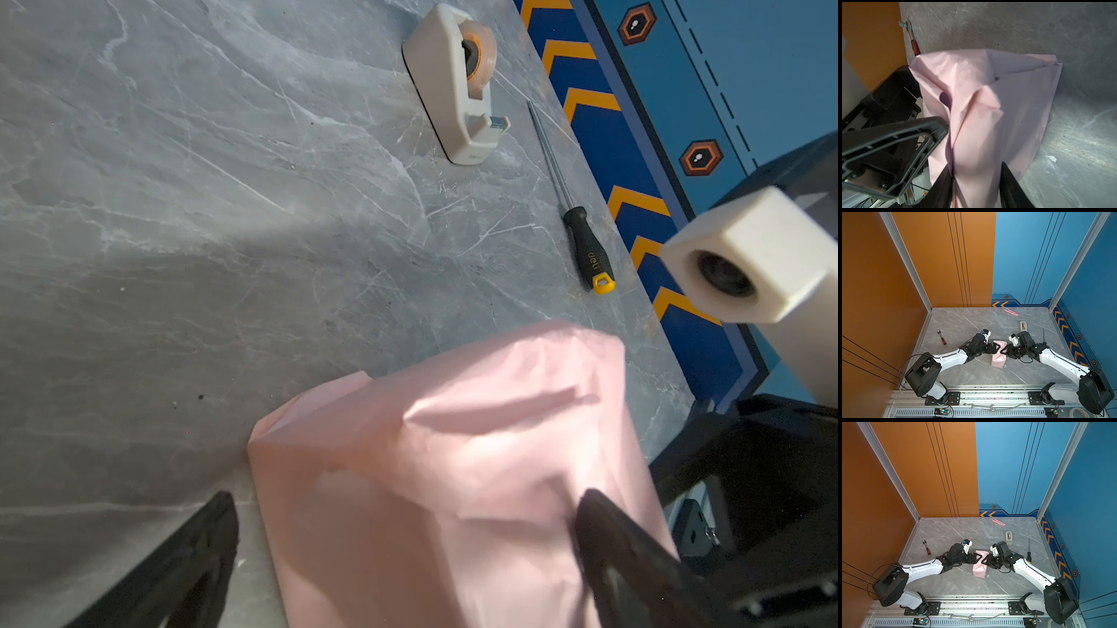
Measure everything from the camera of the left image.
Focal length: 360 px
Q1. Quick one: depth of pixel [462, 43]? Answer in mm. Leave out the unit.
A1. 303

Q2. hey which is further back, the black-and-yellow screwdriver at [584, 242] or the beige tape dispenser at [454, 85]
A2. black-and-yellow screwdriver

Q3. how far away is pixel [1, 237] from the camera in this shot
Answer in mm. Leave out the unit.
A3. 135

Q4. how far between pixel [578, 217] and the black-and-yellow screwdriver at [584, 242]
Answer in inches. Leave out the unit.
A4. 1.1

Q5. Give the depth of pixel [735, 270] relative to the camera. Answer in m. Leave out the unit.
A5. 0.112

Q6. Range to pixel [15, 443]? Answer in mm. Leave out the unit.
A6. 125

